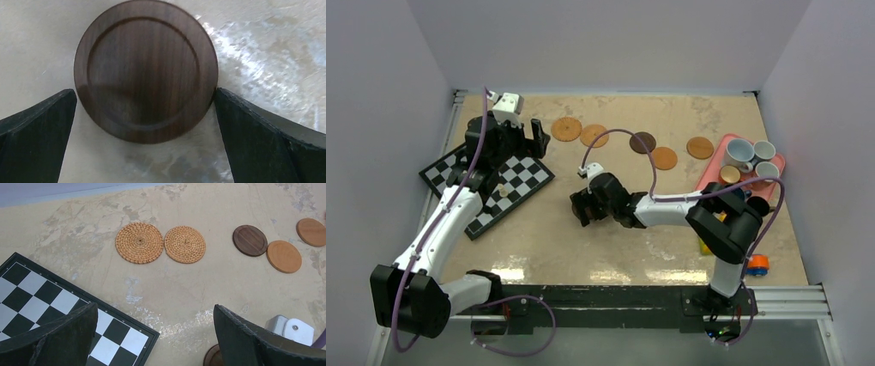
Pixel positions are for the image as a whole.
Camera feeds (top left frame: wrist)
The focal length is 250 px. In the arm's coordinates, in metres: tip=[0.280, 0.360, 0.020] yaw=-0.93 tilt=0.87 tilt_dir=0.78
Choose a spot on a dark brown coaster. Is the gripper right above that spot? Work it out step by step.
Dark brown coaster: at (145, 71)
Spot straight below the gripper: (145, 94)
Error right in the picture ≈ -0.001 m
Error up in the picture ≈ 0.014 m
Picture right, in the arm's axes = (cos(yaw), sin(yaw)) = (cos(-0.93), sin(-0.93)) = (0.598, -0.802)
Picture up, in the arm's axes = (-sin(yaw), cos(yaw)) = (0.802, 0.598)
Move = error right × picture right + error up × picture up = -0.001 × (0.598, -0.802) + 0.014 × (0.802, 0.598) = (0.011, 0.009) m
Goal = tip + move = (0.280, 0.360) + (0.011, 0.009) = (0.291, 0.369) m
Length of the move = √(0.011² + 0.009²) = 0.014 m
Lined up (within 0.02 m)? 0.014 < 0.02, so yes
